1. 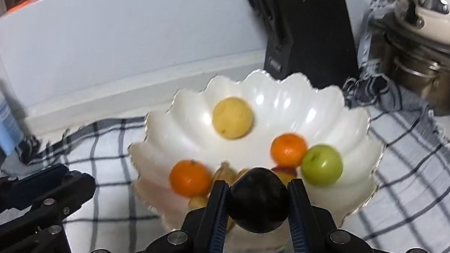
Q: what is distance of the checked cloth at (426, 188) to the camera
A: 29 cm
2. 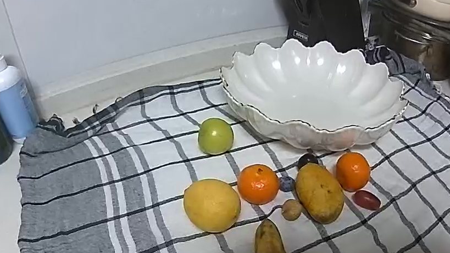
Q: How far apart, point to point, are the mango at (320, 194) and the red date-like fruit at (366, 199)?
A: 7 cm
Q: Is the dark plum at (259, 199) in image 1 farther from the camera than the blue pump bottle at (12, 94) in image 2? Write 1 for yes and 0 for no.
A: 0
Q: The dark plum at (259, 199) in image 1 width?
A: 3 cm
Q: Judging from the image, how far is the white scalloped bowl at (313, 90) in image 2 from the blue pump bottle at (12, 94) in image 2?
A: 50 cm
